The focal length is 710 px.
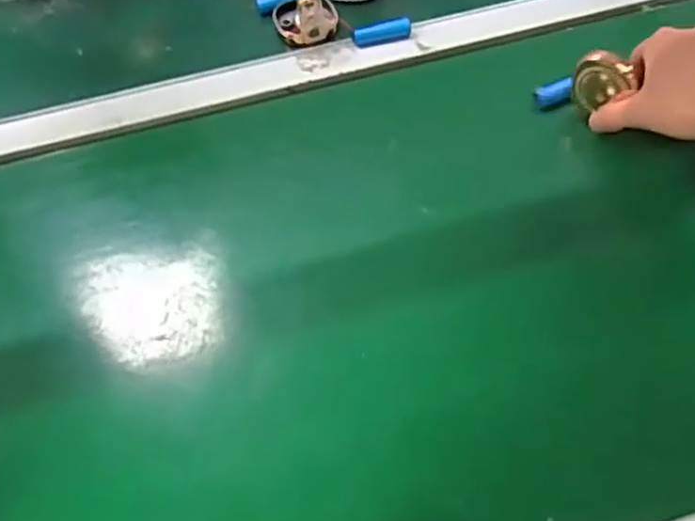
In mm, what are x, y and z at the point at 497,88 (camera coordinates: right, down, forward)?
(118, -135, 547)

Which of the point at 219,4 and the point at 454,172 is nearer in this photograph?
the point at 454,172

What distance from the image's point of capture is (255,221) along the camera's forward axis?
1.715ft

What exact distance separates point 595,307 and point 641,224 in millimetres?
68

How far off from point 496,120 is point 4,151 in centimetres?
40.1

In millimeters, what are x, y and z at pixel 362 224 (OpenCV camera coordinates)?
(11, -26, 509)

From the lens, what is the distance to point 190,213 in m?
0.534

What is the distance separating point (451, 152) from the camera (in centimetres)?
52.7

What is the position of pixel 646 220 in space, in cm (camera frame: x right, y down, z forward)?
(20.8, -2.8, 48.3)

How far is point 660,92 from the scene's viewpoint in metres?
0.462

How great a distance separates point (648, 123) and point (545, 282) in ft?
0.423

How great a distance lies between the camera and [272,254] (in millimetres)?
501

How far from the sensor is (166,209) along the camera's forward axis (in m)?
0.539

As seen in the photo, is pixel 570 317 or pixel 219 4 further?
pixel 219 4

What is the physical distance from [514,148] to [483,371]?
0.172 meters

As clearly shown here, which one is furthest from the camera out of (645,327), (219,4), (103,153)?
(219,4)

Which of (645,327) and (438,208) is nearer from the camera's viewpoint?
(645,327)

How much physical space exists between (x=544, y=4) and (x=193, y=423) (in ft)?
1.546

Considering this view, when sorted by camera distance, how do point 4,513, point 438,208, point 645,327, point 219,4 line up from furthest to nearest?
point 219,4
point 438,208
point 645,327
point 4,513

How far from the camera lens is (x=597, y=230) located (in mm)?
492

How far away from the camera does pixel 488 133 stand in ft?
1.748

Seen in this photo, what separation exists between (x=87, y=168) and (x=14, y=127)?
92 millimetres

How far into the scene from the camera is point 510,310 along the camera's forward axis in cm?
48.2
